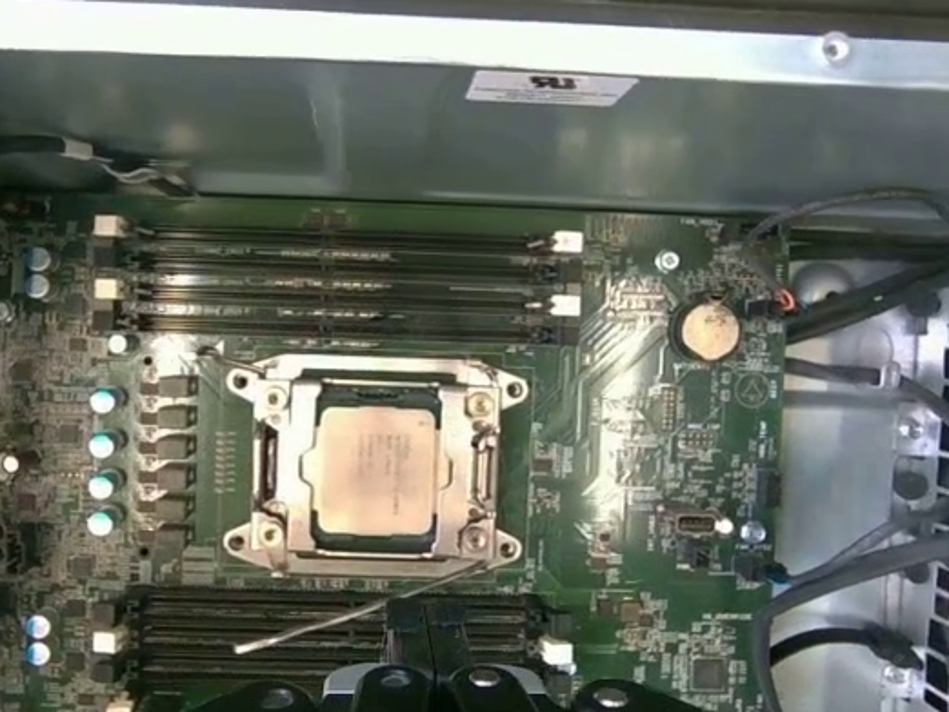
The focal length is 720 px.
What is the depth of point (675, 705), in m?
0.10
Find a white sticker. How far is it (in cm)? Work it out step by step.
Position in the image: (493, 86)
Edges: (470, 85), (626, 92)
Apparent span = √((626 - 470)² + (92 - 85)²) = 156 px
True span ≈ 3.0 cm
Depth = focal length · true span / apparent span = 720 · 3.0 / 156 = 13.8 cm
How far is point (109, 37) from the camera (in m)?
0.10
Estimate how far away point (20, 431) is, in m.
0.24
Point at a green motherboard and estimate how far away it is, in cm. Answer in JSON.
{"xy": [633, 322], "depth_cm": 25.0}
